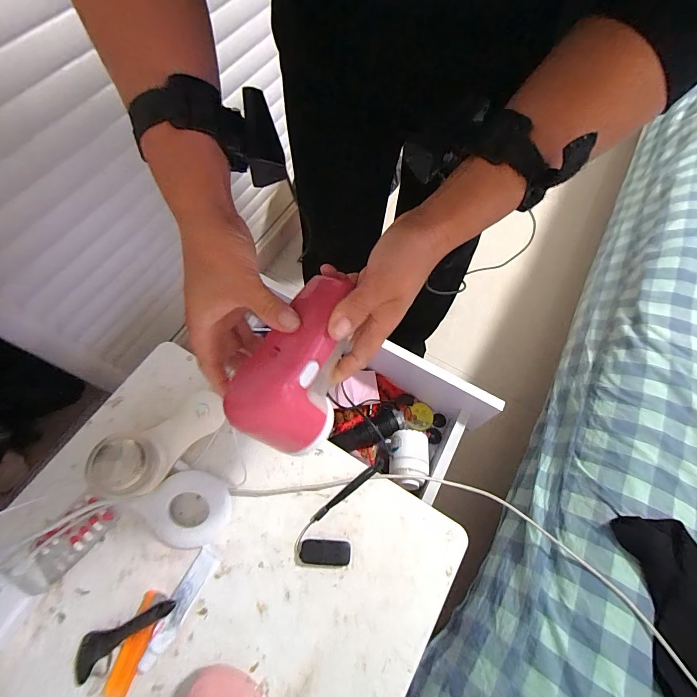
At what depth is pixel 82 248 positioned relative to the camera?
1.917 feet

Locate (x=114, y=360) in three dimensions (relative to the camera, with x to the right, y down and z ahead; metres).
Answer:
(-0.487, 0.026, 0.745)

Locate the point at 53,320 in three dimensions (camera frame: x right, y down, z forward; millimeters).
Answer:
(-489, -47, 592)

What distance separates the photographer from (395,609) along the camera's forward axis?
1.250 ft

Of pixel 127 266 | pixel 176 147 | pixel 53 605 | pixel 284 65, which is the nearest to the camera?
pixel 176 147

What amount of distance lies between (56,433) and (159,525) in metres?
0.587

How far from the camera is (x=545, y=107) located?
9.28 inches

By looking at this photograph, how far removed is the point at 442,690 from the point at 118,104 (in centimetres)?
84.0

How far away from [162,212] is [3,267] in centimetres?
25.8

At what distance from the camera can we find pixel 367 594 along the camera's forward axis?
0.386 m

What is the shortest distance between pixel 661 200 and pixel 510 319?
0.485m

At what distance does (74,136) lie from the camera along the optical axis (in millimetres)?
487

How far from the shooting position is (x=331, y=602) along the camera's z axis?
38.3 centimetres

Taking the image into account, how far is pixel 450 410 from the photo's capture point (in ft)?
1.946

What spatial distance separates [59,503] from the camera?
1.341ft

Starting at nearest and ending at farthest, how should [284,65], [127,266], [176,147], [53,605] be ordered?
1. [176,147]
2. [53,605]
3. [284,65]
4. [127,266]

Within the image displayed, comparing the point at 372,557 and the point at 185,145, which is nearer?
the point at 185,145

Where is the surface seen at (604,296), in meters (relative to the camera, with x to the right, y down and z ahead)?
(0.480, -0.098, 0.670)

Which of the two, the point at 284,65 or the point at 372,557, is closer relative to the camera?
the point at 372,557

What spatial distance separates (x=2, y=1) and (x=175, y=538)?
2.008 ft

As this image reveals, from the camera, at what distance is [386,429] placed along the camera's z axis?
1.920ft

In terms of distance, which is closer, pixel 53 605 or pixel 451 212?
pixel 451 212

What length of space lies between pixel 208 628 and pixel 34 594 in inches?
7.05
